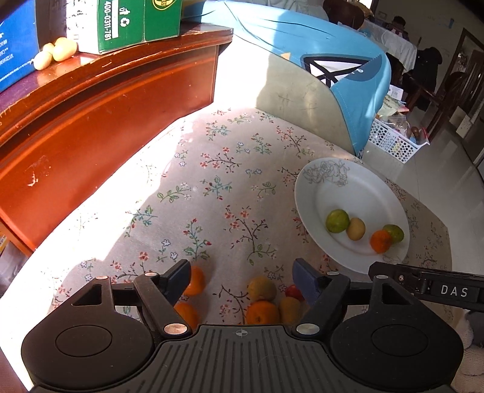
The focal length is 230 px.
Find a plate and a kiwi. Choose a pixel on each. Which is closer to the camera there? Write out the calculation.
Plate: at (348, 187), depth ~ 33.5 cm
Kiwi: at (262, 289), depth ~ 20.8 cm
Compare the depths: 20.8 < 33.5
Closer to the camera: kiwi
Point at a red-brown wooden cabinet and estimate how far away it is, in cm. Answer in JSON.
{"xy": [90, 121], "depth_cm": 21.4}
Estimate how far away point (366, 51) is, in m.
0.256
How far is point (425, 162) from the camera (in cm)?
120.5
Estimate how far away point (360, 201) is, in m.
0.324
